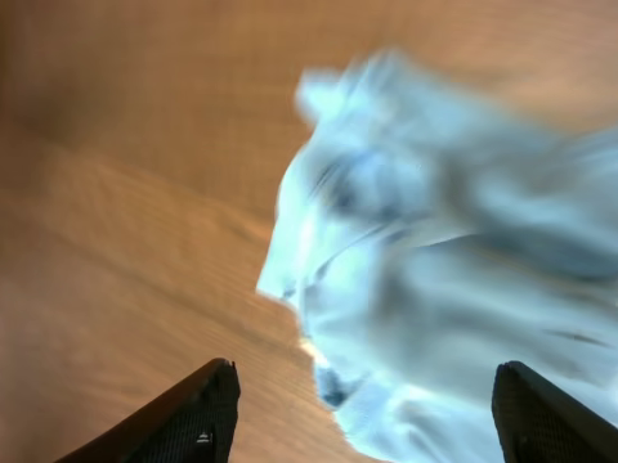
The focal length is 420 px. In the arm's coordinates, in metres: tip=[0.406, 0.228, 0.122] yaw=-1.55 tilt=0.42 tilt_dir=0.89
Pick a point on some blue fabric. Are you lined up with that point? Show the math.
Blue fabric: pixel (489, 242)
Where the gripper would land: (445, 260)
Error right in the image ≈ 0.021 m
Error up in the image ≈ 0.011 m
Image right, in the arm's axes = (cos(yaw), sin(yaw)) = (cos(-1.55), sin(-1.55)) = (0.021, -1.000)
Image up, in the arm's axes = (-sin(yaw), cos(yaw)) = (1.000, 0.021)
Move = error right × image right + error up × image up = 0.021 × (0.021, -1.000) + 0.011 × (1.000, 0.021) = (0.011, -0.021) m
Goal = tip + move = (0.406, 0.228) + (0.011, -0.021) = (0.417, 0.207) m
Length of the move = √(0.011² + (-0.021)²) = 0.024 m
Lined up (within 0.02 m)? 0.024 ≥ 0.02, so no
